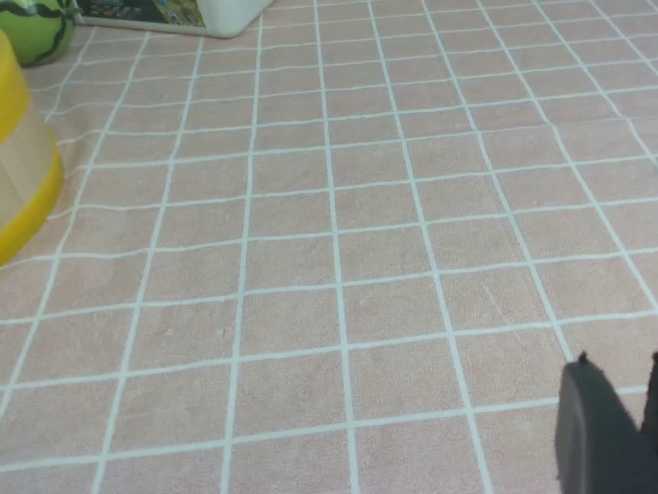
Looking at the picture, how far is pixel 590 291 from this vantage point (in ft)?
0.955

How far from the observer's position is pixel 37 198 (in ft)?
1.213

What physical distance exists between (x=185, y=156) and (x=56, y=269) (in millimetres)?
113

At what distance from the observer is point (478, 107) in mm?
429

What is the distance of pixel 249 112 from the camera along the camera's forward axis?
0.452 metres

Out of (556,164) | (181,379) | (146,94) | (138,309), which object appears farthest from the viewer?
(146,94)

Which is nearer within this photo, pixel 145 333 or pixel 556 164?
pixel 145 333

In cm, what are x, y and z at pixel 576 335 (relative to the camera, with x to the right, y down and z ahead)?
(11.1, 4.0, 27.3)

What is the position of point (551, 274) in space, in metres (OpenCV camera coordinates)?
(0.111, 0.013, 0.303)

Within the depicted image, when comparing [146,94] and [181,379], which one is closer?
[181,379]

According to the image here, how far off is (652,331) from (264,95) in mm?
317

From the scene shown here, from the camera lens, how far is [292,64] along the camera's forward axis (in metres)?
0.505

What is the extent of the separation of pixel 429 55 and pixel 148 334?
322 millimetres

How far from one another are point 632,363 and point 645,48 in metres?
0.317

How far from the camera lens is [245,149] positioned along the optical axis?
1.363 feet

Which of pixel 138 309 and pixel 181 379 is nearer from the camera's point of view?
pixel 181 379

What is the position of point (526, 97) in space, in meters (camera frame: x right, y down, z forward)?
(0.140, -0.107, 0.435)

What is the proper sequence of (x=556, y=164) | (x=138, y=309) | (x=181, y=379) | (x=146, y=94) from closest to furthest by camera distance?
(x=181, y=379)
(x=138, y=309)
(x=556, y=164)
(x=146, y=94)

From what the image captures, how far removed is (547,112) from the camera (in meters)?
0.416

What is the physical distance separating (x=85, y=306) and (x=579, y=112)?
327mm

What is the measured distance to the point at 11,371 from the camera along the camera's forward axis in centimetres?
29.4

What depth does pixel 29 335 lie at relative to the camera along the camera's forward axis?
0.309m

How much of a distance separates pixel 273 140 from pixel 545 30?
10.26 inches
